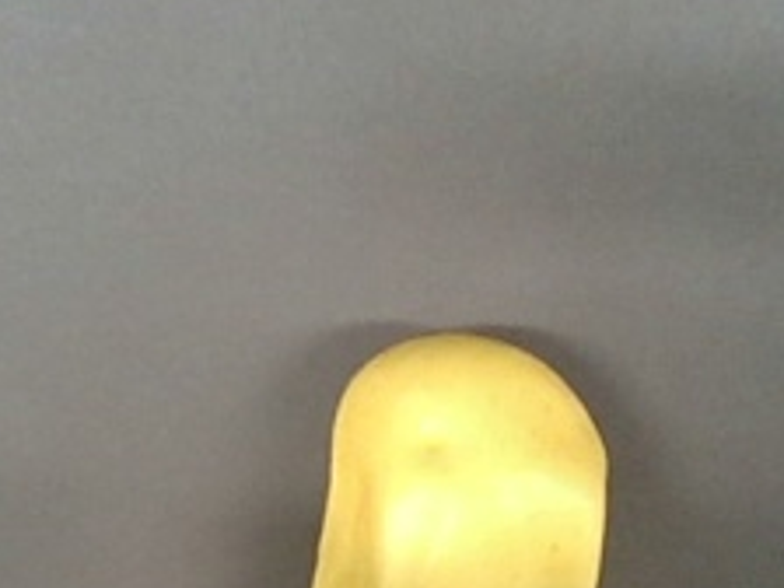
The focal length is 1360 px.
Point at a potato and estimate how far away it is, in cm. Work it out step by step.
Pixel: (460, 554)
Opposite edges: (320, 540), (601, 577)
Size in pixels = sqrt((601 - 320)^2 + (577 - 540)^2) = 283 px
Actual size ≈ 5.4 cm
Depth = focal length * actual size / size in pixels = 1360 * 5.4 / 283 = 26.0 cm
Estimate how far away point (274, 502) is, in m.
0.284
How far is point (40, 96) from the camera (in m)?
0.260
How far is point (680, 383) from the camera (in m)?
0.272
